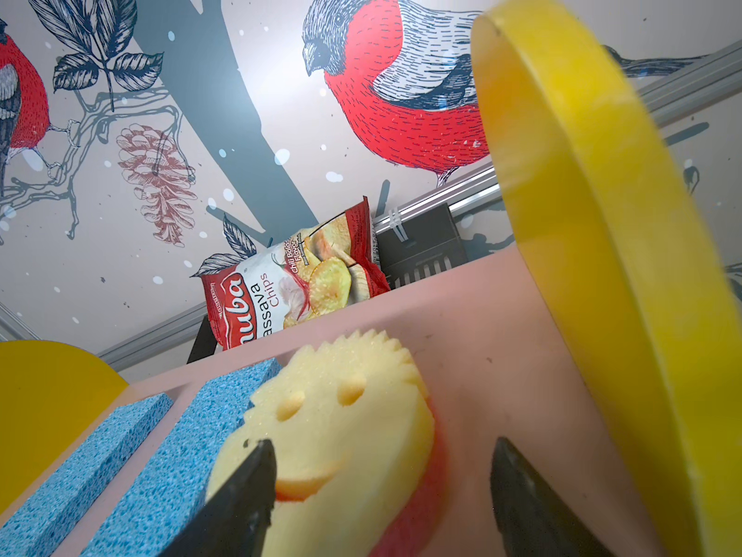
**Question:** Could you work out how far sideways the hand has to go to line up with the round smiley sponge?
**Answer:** left by 1.5 cm

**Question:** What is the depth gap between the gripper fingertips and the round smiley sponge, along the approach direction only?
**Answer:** 2.9 cm

